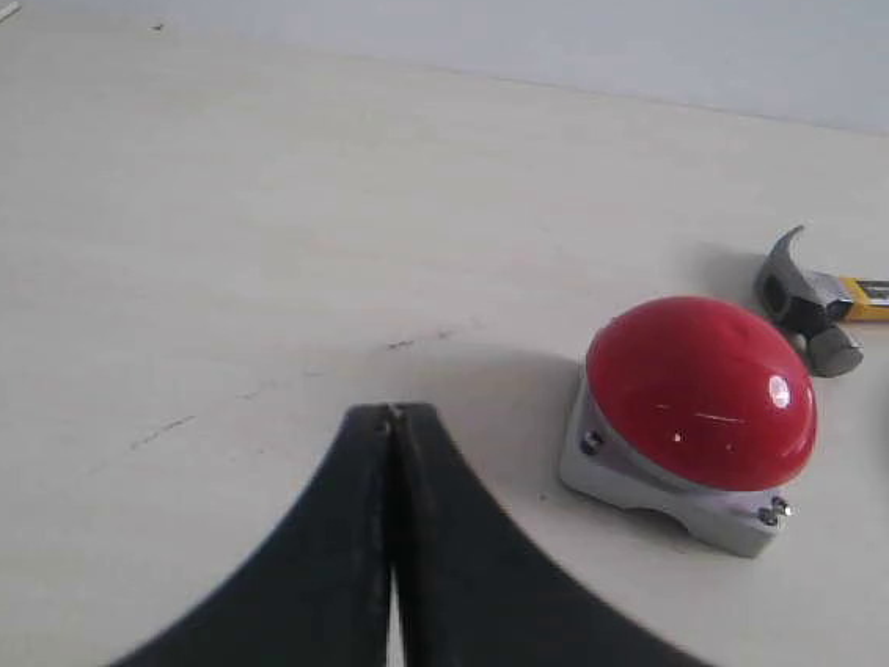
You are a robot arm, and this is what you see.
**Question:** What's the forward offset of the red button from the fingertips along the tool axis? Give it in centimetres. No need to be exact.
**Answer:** Approx. 14 centimeters

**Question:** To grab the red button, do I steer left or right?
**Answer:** Right

